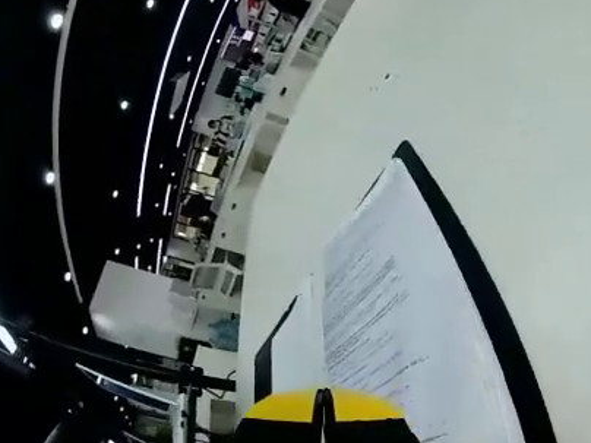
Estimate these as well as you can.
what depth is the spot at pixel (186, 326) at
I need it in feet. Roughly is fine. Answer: 14 feet
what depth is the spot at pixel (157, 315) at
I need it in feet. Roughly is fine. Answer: 14 feet
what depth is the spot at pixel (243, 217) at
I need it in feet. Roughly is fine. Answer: 9 feet
